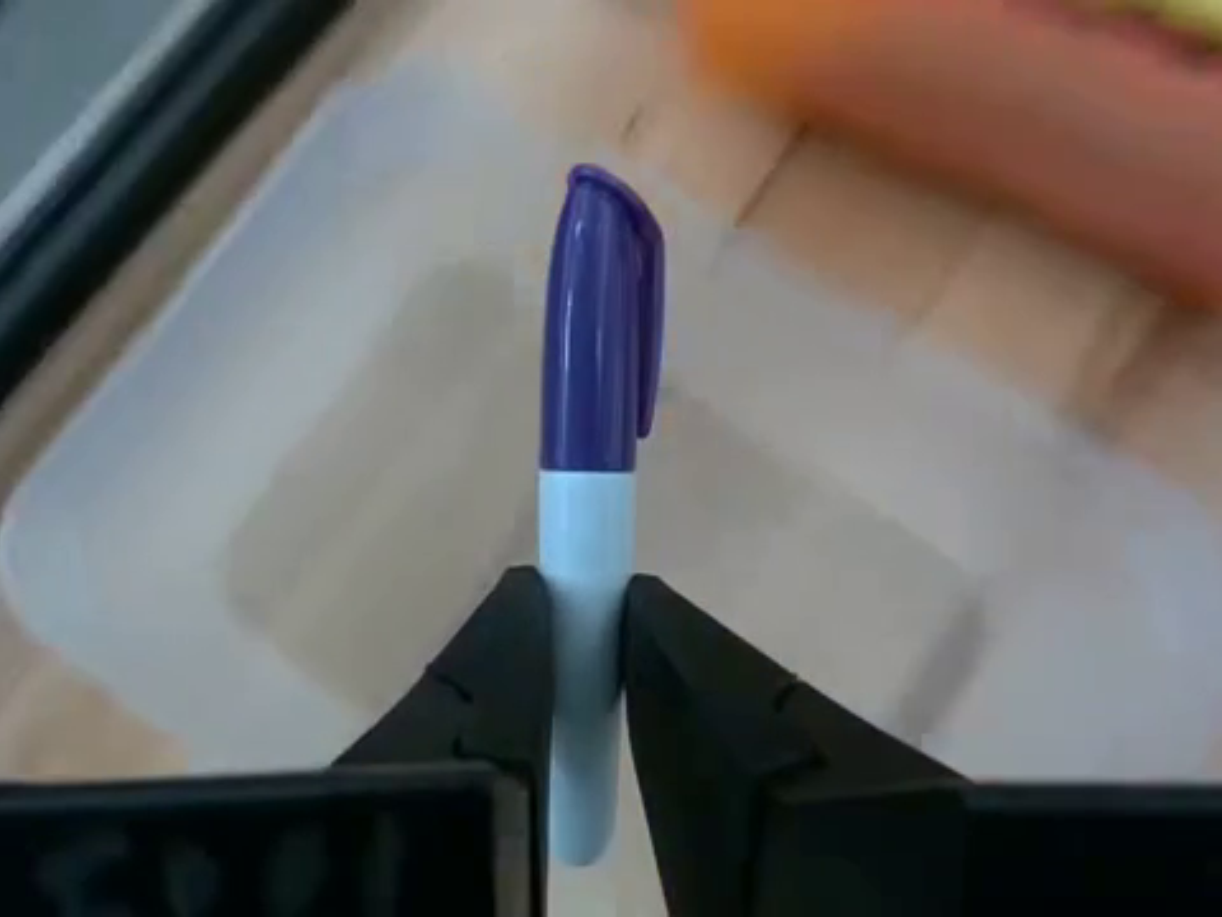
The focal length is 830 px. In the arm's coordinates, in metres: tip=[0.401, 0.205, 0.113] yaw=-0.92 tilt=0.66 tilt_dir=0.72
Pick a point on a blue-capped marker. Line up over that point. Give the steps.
Blue-capped marker: at (602, 334)
Going straight down, the gripper lands at: (597, 609)
Gap right in the picture ≈ 0.001 m
Gap up in the picture ≈ 0.029 m
Picture right, in the arm's axes = (cos(yaw), sin(yaw)) = (cos(-0.92), sin(-0.92)) = (0.606, -0.796)
Picture up, in the arm's axes = (-sin(yaw), cos(yaw)) = (0.796, 0.606)
Move = gap right × picture right + gap up × picture up = 0.001 × (0.606, -0.796) + 0.029 × (0.796, 0.606) = (0.024, 0.017) m
Goal = tip + move = (0.401, 0.205) + (0.024, 0.017) = (0.425, 0.222) m
Length of the move = √(0.024² + 0.017²) = 0.029 m
Lined up before moving (within 0.02 m)? 0.029 ≥ 0.02, so no
